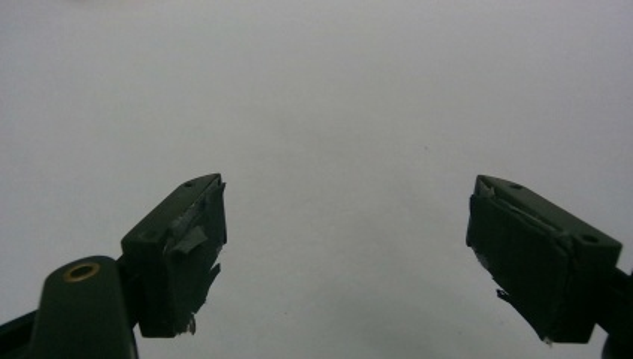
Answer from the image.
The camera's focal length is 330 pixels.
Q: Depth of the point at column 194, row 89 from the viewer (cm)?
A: 22.1 cm
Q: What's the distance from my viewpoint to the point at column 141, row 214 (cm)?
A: 17.2 cm
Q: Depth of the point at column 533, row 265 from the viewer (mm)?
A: 73 mm
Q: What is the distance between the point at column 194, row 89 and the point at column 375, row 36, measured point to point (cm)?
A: 14.1 cm
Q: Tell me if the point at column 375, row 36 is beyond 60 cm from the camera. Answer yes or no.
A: no
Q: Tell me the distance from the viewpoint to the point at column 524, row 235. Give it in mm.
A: 75 mm
